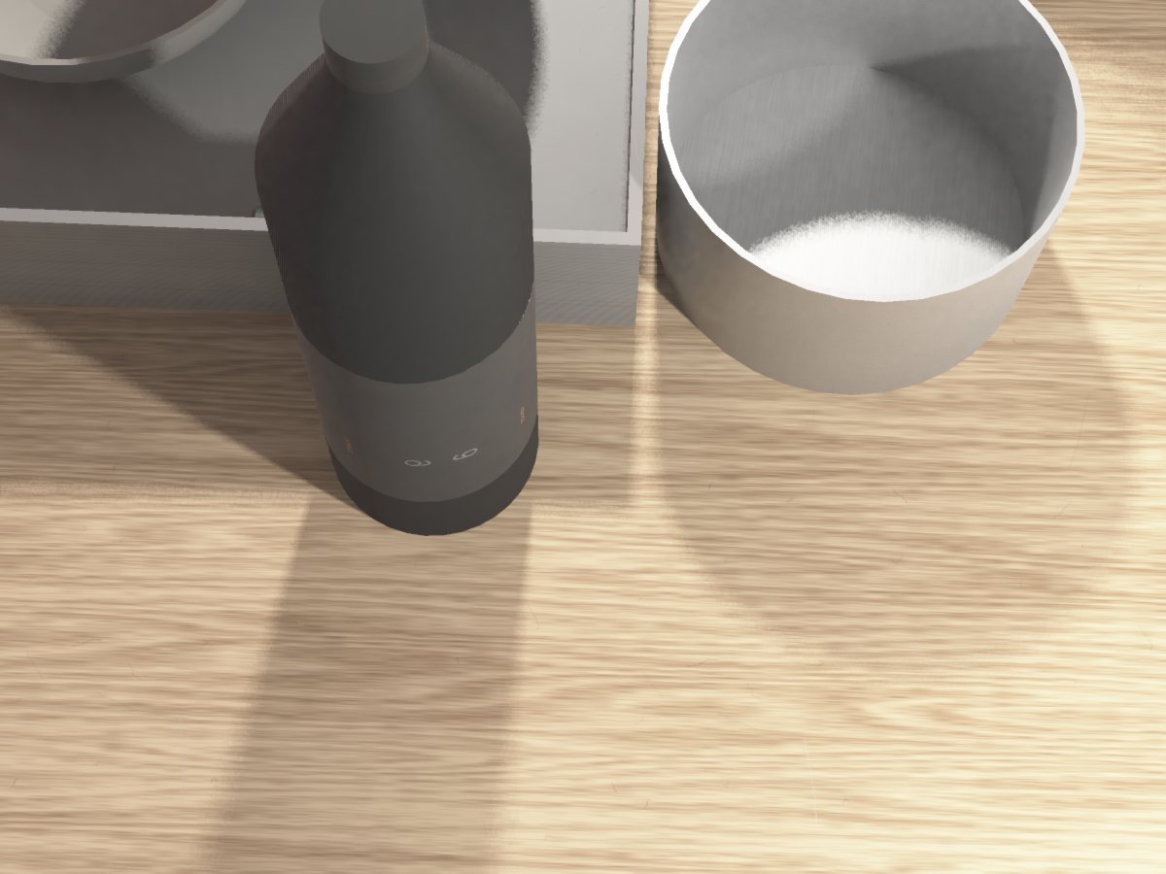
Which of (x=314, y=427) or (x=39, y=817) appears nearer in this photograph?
(x=39, y=817)

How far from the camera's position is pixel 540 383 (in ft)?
2.901

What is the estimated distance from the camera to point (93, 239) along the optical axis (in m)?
0.839

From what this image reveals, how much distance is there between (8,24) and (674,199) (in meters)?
0.329

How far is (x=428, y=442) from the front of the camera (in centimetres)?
76.3

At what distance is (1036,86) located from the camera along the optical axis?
0.868 m

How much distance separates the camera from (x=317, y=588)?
84.8 centimetres

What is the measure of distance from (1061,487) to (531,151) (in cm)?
27.3

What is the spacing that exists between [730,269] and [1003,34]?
165 mm

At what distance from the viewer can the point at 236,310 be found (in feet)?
2.936

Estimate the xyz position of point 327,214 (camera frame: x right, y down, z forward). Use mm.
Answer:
(-78, -68, 631)

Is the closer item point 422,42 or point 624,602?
point 422,42

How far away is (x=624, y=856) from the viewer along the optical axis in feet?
2.649

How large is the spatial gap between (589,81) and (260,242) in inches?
7.36

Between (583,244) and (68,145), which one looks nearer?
(583,244)

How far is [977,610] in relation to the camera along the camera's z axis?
847 mm

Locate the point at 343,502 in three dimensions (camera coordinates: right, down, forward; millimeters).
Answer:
(-100, 27, 862)
